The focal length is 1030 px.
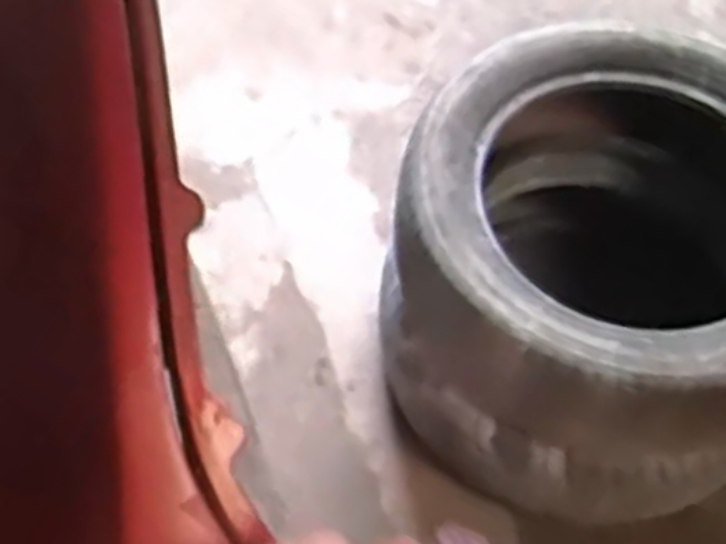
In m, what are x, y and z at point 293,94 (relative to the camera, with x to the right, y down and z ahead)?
(-0.116, -0.298, 1.731)

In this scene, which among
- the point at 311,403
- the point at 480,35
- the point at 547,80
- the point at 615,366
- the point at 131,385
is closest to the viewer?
the point at 131,385

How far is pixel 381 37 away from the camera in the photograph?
1800 millimetres

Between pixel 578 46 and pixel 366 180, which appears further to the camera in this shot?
pixel 366 180

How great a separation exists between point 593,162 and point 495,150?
0.148 meters

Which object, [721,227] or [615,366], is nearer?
[615,366]

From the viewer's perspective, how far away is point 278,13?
1.847 metres

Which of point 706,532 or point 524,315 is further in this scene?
point 706,532

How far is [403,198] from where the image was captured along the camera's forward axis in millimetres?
1129

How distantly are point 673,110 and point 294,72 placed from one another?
2.247 ft

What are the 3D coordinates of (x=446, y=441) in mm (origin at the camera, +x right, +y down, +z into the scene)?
(102, 208, 1253)

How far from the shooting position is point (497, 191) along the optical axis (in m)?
1.526

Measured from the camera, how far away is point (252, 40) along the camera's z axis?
1813 millimetres

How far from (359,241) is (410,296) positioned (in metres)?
0.352

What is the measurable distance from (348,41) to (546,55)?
2.004ft

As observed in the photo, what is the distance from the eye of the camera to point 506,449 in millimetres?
1192

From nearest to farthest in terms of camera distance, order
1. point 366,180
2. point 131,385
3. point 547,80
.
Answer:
point 131,385 < point 547,80 < point 366,180

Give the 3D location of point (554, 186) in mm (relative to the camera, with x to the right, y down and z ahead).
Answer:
(278, -124, 1484)

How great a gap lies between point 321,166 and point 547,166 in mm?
359

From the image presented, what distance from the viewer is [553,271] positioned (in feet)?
4.983

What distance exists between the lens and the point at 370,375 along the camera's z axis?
4.642ft

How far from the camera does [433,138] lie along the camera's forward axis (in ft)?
3.896

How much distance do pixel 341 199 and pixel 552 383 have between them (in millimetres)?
605
